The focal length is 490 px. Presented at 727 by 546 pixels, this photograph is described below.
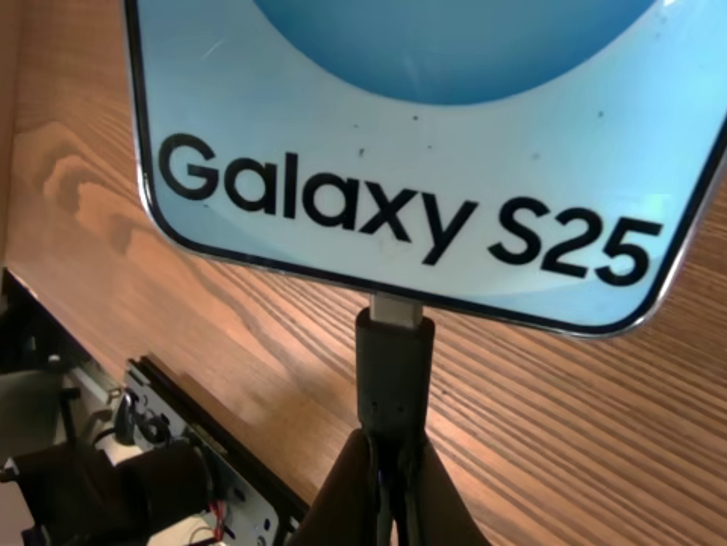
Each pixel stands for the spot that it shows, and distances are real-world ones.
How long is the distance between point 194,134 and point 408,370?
4.7 cm

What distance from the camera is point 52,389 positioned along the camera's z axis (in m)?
2.576

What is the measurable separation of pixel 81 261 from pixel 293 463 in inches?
15.27

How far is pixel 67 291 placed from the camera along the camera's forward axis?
0.634 m

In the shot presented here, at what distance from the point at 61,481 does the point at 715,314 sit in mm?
396

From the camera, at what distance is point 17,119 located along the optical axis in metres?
0.701

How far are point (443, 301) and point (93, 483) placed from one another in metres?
0.370

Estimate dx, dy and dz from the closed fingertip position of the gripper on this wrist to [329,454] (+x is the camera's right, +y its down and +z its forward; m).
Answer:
(-0.030, 0.101, 0.275)

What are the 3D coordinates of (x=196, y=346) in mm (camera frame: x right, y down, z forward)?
(-155, 68, 467)

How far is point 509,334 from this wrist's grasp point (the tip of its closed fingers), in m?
0.199

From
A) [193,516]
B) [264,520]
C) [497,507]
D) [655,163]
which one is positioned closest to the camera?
[655,163]

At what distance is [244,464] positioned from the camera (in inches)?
15.98

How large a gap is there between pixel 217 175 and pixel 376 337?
3.4 centimetres

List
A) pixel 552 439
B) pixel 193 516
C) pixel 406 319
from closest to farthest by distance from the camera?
pixel 406 319, pixel 552 439, pixel 193 516

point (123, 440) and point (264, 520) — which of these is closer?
point (264, 520)

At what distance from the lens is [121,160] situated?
0.530 meters

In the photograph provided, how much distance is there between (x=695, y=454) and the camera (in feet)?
0.733

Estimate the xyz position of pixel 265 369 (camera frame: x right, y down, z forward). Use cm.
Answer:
(-7.9, 7.9, 40.8)

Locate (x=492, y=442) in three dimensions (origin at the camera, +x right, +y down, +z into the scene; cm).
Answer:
(7.7, 10.0, 28.7)

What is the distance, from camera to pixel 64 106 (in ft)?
1.997

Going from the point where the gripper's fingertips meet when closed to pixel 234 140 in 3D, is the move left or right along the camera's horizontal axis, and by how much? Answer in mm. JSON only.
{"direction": "left", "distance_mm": 21}

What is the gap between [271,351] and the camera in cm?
40.3

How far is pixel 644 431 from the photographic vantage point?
0.776ft

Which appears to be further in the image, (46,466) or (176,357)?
(176,357)

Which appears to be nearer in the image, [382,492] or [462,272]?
[462,272]

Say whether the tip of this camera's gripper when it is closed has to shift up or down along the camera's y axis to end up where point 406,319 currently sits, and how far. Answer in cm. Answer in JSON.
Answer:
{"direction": "up", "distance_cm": 2.7}

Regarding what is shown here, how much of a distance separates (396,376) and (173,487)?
36.7cm
